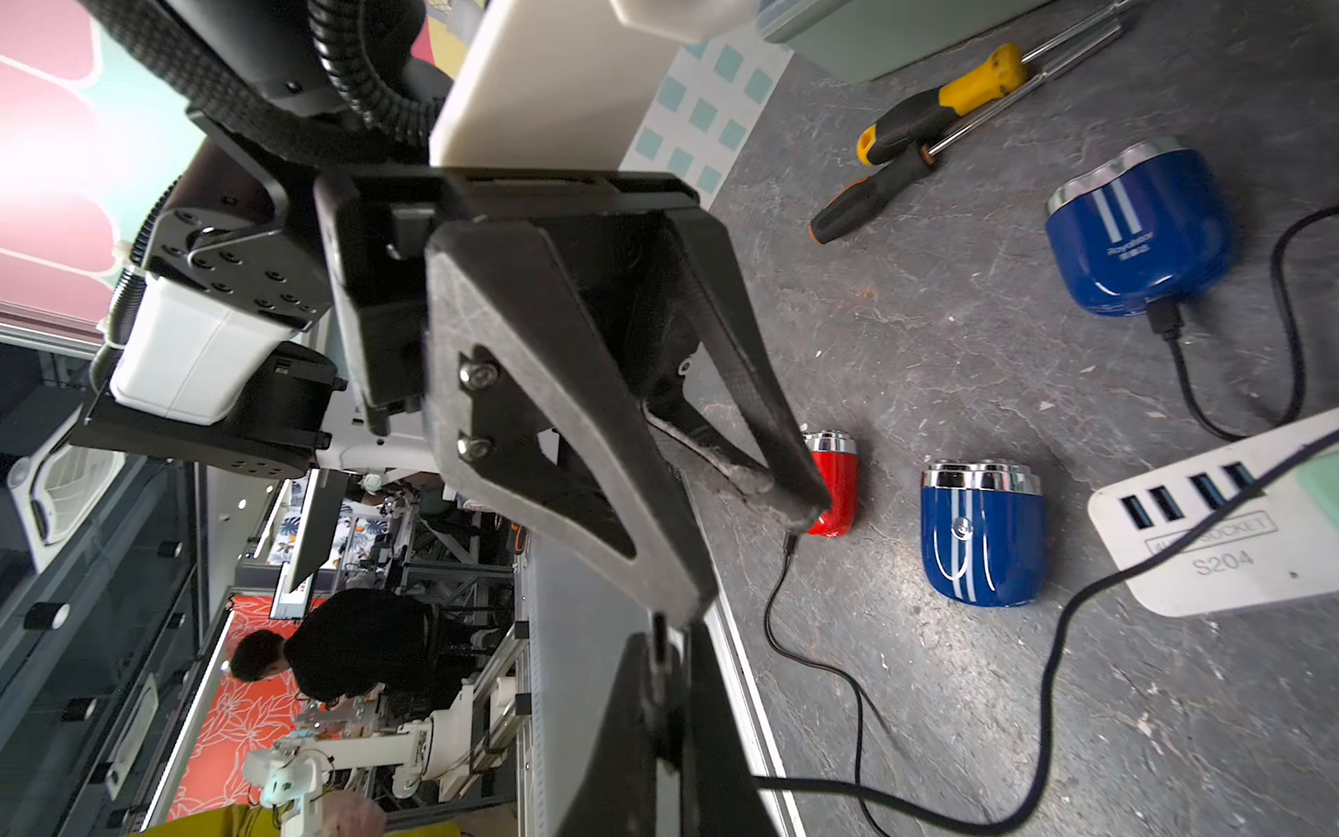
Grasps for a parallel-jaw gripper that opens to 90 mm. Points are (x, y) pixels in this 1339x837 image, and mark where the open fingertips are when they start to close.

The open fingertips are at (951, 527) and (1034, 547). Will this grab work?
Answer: No

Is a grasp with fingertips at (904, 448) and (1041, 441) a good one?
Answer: No

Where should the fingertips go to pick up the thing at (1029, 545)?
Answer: [[977, 616], [991, 451]]

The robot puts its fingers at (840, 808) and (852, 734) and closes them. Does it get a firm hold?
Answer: No

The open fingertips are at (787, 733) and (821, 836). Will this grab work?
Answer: Yes

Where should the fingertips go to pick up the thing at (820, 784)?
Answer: [[815, 756], [826, 815]]

